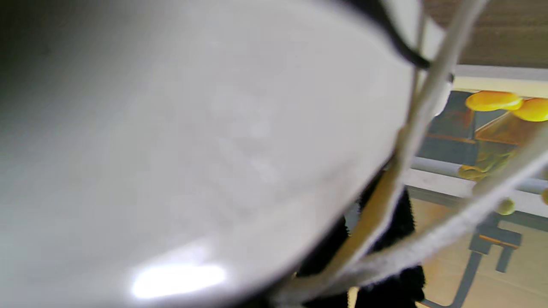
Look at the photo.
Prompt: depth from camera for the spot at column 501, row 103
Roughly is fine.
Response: 11 inches

